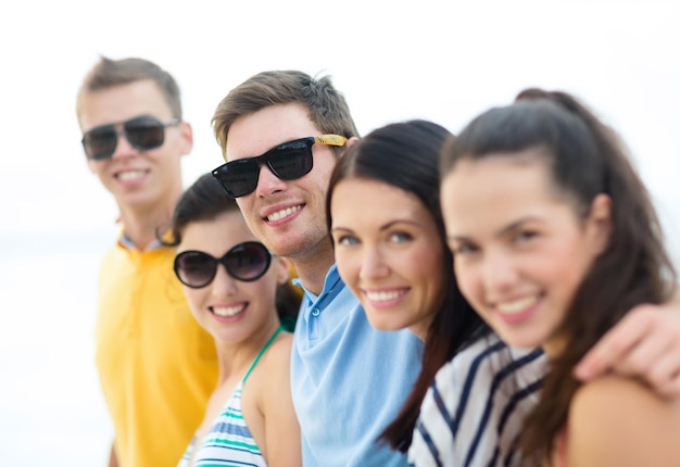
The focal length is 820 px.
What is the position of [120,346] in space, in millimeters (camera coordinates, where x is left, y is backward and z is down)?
(1051, -3898, 542)

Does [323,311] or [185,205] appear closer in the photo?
[323,311]

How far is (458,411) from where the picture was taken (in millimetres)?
1833

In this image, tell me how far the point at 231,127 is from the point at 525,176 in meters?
1.64

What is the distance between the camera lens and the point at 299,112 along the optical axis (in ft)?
10.00

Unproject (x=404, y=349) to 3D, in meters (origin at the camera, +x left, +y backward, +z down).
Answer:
(-0.19, -2.39, 0.34)

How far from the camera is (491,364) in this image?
1.88m

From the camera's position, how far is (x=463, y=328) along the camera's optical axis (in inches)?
82.8

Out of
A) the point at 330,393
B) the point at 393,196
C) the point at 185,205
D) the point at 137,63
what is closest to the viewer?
the point at 393,196

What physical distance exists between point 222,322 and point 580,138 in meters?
1.98

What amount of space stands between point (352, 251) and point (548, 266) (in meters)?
0.63

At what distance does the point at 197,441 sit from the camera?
10.6ft

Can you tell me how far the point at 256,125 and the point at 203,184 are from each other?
22.0 inches

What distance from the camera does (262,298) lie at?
131 inches

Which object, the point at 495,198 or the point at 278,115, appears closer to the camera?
the point at 495,198

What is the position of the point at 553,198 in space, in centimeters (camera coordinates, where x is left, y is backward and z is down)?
(-43, -163, -7)

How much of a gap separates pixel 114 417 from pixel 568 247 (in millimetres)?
2933

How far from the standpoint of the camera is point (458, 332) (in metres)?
2.10

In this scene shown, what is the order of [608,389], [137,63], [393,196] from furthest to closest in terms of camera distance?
[137,63] → [393,196] → [608,389]

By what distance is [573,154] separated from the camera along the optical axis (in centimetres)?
168

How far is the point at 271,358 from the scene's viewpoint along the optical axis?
3180 mm

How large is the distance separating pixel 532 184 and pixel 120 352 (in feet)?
9.08
